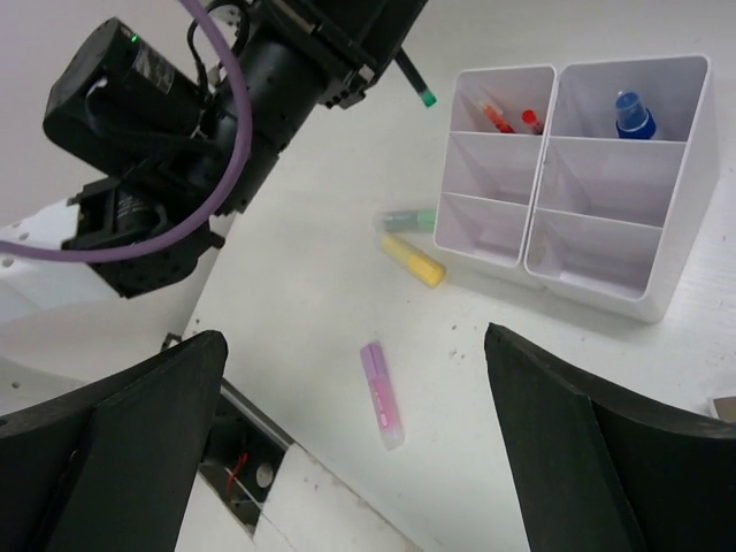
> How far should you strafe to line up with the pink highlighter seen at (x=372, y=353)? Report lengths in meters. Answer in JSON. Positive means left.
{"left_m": -0.008}
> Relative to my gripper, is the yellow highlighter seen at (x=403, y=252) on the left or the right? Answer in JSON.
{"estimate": "right"}
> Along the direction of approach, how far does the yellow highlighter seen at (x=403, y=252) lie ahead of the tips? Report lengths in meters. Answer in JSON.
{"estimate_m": 0.288}
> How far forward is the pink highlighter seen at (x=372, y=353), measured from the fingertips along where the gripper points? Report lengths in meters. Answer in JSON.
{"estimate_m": 0.188}
